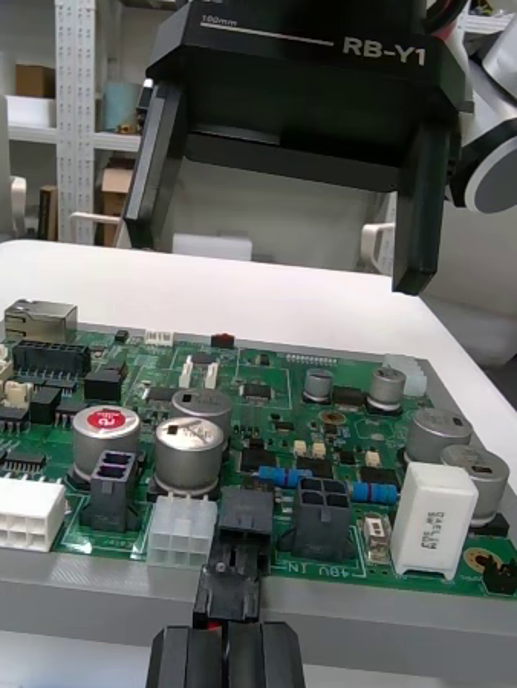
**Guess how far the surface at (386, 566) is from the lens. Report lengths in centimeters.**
13.9 cm.

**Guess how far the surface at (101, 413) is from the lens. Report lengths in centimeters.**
16.0 cm.

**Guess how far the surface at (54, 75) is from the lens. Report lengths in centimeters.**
286.8 cm.

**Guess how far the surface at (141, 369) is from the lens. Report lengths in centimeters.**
23.1 cm.

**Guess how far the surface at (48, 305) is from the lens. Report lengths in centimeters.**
24.9 cm.

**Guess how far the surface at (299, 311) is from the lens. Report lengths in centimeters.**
85.1 cm.

